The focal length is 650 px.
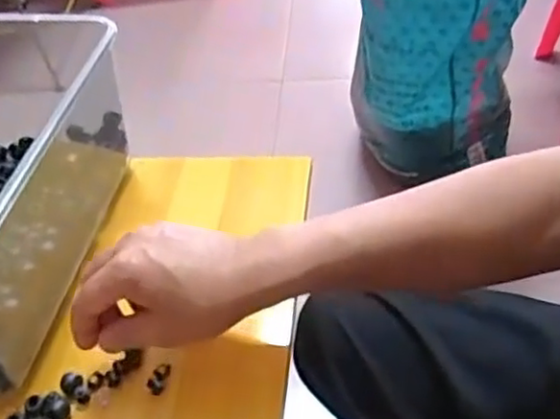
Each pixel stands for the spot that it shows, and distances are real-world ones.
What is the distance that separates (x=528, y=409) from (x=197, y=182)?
0.359 metres

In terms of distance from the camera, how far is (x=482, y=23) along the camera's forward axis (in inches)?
37.14

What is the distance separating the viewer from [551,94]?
1.441m

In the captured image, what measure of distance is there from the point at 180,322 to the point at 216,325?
22 millimetres

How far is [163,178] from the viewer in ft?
2.081

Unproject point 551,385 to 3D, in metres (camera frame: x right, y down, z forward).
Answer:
(0.223, 0.144, 0.511)

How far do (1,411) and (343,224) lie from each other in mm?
271

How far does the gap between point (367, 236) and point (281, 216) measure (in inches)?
9.16

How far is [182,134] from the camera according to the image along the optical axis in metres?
2.233

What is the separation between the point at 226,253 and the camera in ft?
1.376

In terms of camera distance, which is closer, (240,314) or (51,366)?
(240,314)

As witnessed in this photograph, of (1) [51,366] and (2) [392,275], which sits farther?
(1) [51,366]

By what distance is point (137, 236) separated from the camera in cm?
42.4

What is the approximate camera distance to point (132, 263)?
41.4 cm

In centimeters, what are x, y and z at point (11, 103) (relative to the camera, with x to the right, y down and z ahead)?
(-63.9, -25.9, 165.4)

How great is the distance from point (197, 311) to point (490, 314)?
26.6 centimetres

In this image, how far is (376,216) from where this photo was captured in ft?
1.354

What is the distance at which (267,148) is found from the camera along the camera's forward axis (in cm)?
152.4

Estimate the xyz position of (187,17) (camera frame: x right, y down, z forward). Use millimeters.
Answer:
(-255, -554, 1905)

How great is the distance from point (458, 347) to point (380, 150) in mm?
670
